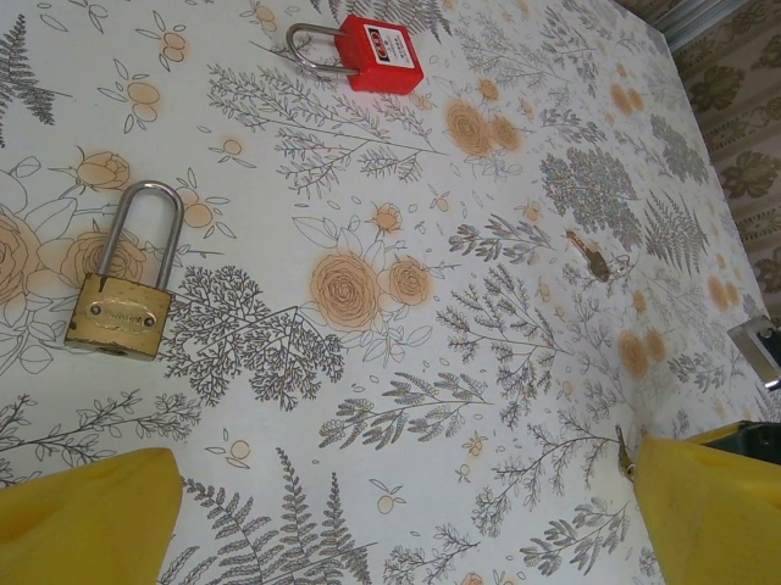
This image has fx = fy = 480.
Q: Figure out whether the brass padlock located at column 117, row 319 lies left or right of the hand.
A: Left
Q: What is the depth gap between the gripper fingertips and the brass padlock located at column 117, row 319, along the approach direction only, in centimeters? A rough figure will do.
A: 8 cm
